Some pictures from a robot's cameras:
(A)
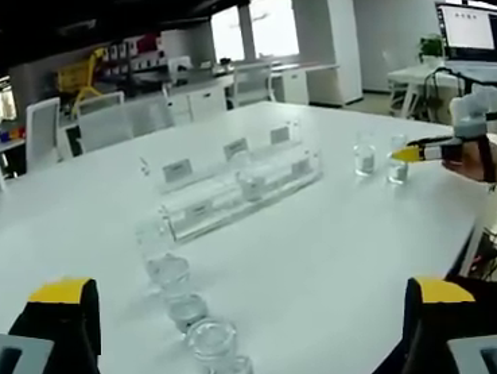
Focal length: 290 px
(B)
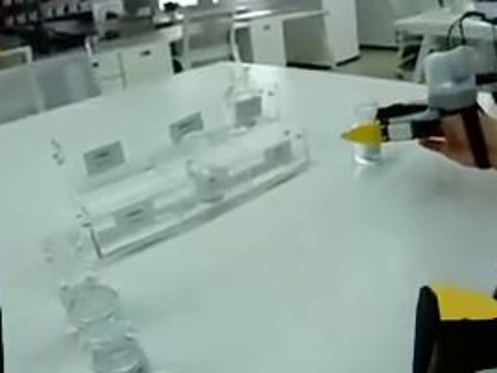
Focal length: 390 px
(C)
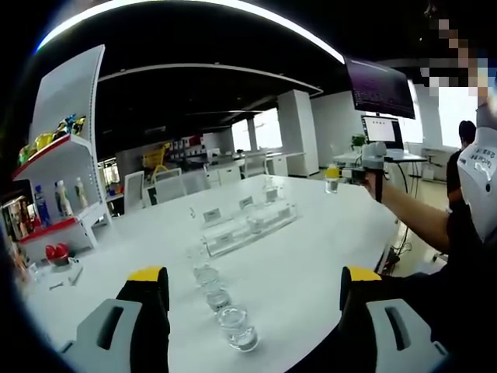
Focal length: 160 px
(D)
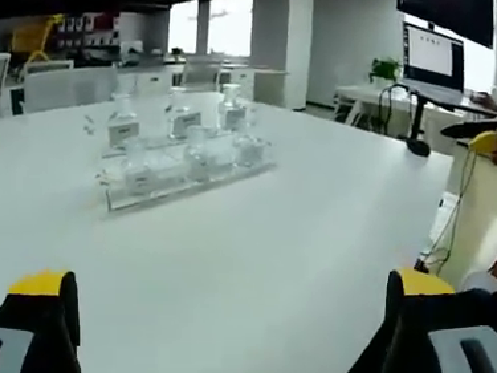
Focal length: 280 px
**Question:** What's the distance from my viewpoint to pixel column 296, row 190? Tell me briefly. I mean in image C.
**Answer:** 0.92 metres, roughly.

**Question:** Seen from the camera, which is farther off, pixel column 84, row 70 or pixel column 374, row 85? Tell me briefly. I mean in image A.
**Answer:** Looks like pixel column 374, row 85.

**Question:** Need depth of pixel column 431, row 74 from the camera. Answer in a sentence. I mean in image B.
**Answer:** It's roughly 0.44 metres from the lens.

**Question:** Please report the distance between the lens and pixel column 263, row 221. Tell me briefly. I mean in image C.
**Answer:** 0.52 metres.

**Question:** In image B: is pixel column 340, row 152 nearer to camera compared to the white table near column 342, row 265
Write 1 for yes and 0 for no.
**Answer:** 0

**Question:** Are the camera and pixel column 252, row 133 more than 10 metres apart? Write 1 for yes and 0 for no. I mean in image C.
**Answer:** 0

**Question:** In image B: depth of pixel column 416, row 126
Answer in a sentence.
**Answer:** I'd estimate 0.46 metres.

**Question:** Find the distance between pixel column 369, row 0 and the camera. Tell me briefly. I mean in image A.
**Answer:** Maybe 4.18 metres.

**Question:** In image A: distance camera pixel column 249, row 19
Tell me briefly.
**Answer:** 5.08 metres from the camera.

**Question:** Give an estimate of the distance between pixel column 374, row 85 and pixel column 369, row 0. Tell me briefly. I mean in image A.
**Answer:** Roughly 1.69 metres in a straight line.

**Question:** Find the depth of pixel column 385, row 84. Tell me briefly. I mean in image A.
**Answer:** Estimated at 4.73 metres.

